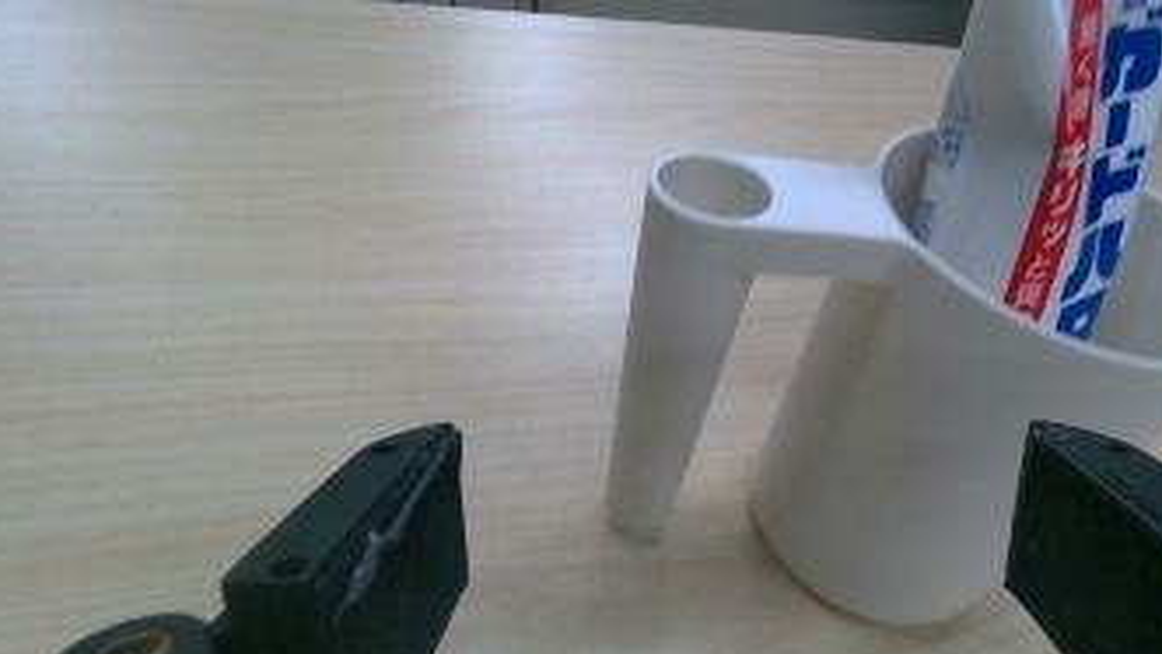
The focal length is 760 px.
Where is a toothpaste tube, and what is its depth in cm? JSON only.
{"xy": [1058, 89], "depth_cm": 12.3}
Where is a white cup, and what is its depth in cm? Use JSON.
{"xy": [929, 372], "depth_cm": 13.4}
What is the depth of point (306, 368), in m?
0.212
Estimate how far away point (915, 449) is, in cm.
14.8
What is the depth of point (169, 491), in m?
0.180
